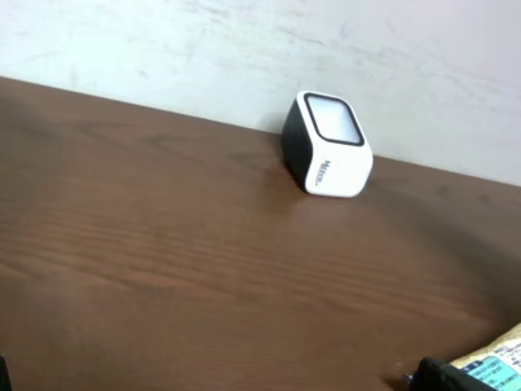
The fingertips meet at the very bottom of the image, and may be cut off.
the small white scanner seen at (326, 150) left/right from fingers ... right: 13.6 cm
the small white scanner seen at (326, 150) distance along gripper axis ... 40.4 cm
